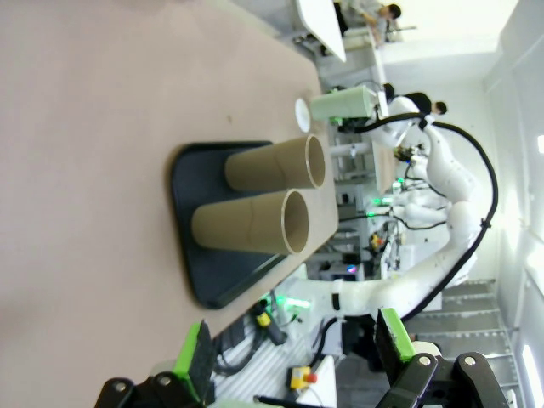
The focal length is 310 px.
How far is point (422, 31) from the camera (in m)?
3.10
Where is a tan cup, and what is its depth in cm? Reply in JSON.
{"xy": [269, 223], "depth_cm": 37.1}
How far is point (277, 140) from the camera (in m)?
0.72
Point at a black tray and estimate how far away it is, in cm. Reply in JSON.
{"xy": [222, 275], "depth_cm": 50.6}
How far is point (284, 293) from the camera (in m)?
0.98
